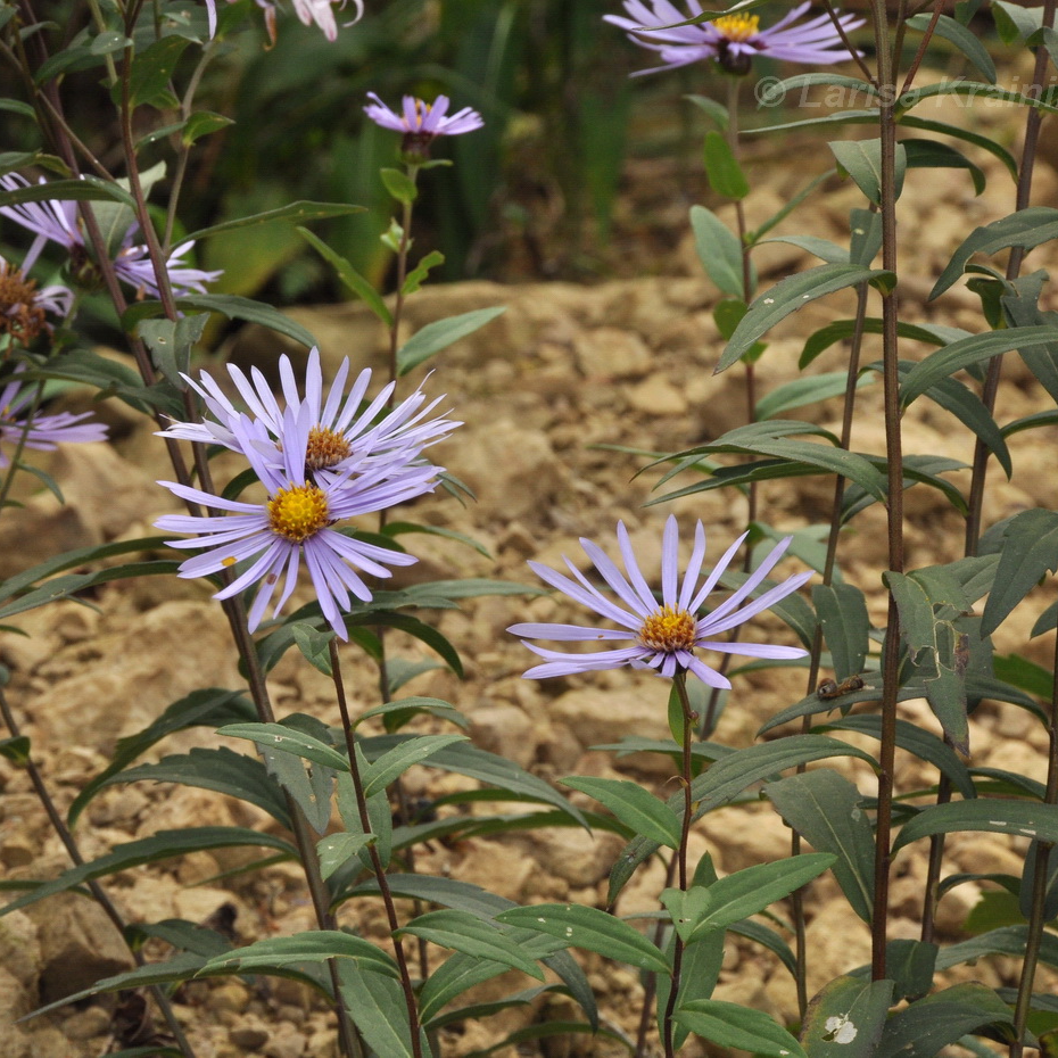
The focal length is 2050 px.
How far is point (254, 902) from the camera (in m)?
0.424
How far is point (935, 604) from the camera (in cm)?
28.1
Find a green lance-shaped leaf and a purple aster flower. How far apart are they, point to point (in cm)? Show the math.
Green lance-shaped leaf: pixel (733, 786), depth ~ 28.3 cm
Purple aster flower: pixel (659, 620), depth ~ 28.1 cm
Difference across the image ~ 2.5 cm
Depth difference = 28.3 - 28.1 = 0.2 cm
Total distance = sqrt(difference across the image**2 + depth difference**2) = sqrt(2.5**2 + 0.2**2) = 2.5 cm
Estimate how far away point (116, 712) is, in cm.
46.0
